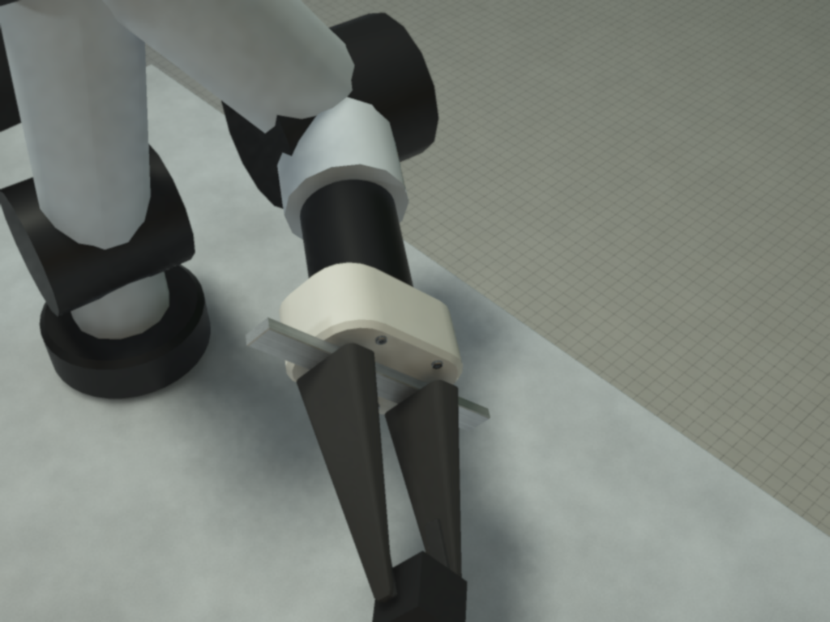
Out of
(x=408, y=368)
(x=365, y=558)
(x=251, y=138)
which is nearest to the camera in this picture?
(x=365, y=558)

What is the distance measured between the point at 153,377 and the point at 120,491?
0.246ft

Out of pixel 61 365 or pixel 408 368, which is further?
pixel 61 365

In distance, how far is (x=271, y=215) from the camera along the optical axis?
0.769 m

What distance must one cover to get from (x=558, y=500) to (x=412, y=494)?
0.601ft

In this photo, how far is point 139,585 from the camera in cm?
55.5

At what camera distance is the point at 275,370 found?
661 mm

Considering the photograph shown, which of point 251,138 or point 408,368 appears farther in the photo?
point 251,138

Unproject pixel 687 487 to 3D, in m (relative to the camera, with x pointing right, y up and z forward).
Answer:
(0.157, -0.102, 0.597)

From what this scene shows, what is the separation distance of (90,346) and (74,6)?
273mm

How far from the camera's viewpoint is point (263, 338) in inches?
15.69

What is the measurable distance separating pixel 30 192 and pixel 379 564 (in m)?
0.320

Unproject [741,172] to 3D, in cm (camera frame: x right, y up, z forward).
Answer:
(57.9, 24.7, 183.8)

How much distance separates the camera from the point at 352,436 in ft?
1.303

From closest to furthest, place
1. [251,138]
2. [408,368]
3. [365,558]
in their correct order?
[365,558] → [408,368] → [251,138]

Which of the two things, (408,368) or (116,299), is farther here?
(116,299)

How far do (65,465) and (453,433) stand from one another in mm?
285

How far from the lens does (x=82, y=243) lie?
56.7 cm

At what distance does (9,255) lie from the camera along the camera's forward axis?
740mm

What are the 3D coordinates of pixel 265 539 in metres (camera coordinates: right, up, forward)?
(-0.083, -0.127, 0.574)

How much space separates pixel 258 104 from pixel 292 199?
46 mm

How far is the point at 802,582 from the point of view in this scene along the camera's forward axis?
0.553 m

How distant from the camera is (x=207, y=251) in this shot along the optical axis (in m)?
0.741
